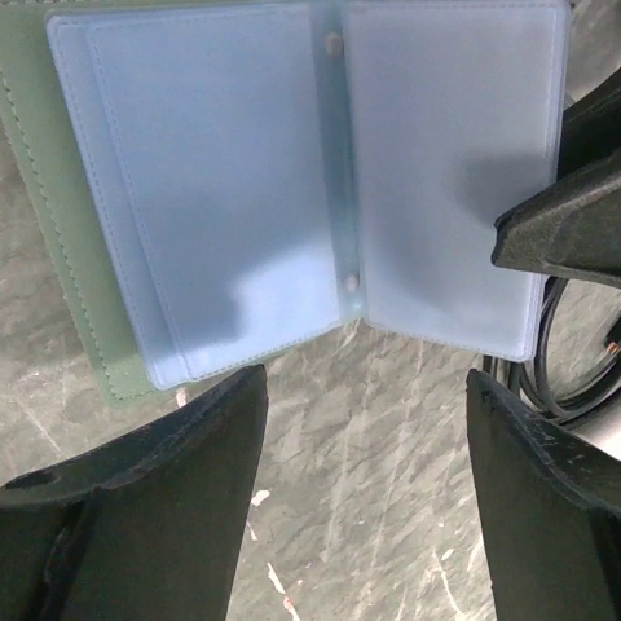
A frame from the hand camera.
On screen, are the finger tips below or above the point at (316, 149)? below
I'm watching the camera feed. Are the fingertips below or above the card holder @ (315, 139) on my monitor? below
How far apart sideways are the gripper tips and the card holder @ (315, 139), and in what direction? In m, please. left by 0.015 m
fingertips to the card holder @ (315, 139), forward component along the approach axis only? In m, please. approx. 0.057 m
